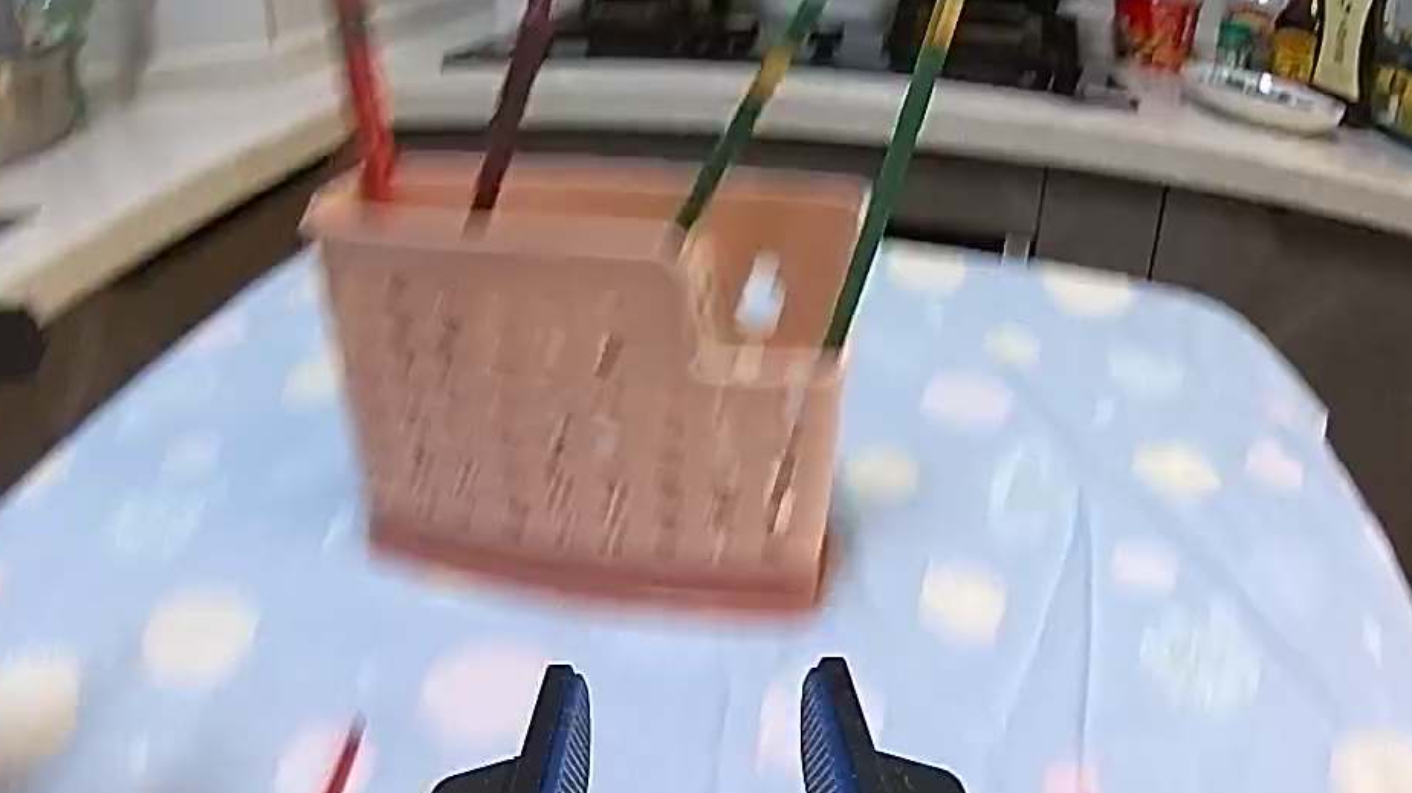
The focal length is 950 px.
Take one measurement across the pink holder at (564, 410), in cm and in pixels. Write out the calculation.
True size ~ 15.8 cm
Edges: (551, 589), (589, 160)
Size in pixels = sqrt((589 - 551)**2 + (589 - 160)**2) = 431 px
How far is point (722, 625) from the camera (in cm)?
34.2
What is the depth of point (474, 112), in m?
0.894
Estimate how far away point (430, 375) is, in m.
0.314
